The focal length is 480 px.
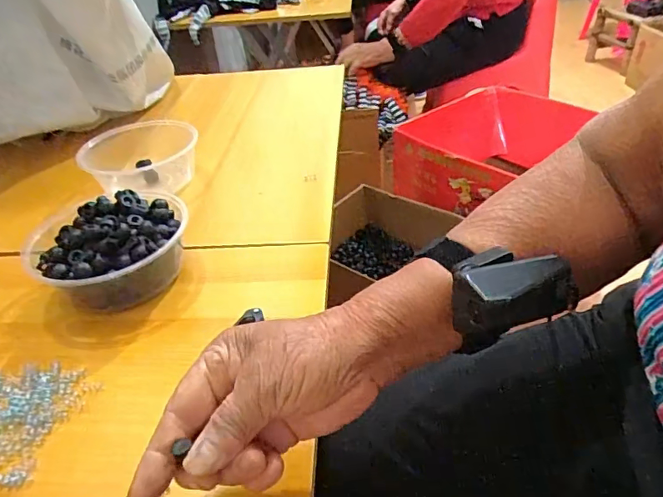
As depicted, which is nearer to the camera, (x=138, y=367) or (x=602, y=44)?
(x=138, y=367)

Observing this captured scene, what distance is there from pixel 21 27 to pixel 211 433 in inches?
24.84

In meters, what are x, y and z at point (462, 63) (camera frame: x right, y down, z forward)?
(0.418, -0.590, 1.523)

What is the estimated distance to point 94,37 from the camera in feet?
2.163

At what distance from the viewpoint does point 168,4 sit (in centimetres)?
139.6

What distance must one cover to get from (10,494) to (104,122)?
57.3cm

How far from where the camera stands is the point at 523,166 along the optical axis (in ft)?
3.999

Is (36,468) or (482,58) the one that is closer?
(36,468)

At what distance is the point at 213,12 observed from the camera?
53.81 inches

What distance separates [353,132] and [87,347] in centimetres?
102.2

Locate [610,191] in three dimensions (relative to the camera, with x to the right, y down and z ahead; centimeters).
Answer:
(17.0, -3.5, 28.9)

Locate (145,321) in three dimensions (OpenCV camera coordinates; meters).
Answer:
(-0.162, 0.064, 0.416)

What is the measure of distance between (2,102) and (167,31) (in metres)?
0.850

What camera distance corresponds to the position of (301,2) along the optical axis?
1481 mm

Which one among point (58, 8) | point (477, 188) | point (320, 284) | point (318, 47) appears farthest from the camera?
point (318, 47)

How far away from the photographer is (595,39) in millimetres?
2338

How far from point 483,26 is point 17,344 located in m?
1.456

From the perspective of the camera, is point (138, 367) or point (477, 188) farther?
point (477, 188)

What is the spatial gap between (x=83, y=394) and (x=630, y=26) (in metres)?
2.506

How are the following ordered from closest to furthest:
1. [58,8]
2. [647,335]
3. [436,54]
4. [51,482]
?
[647,335]
[51,482]
[58,8]
[436,54]

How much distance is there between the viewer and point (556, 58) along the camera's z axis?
2.488 m

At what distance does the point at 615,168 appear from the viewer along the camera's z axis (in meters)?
0.281

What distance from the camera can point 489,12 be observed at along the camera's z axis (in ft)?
4.539
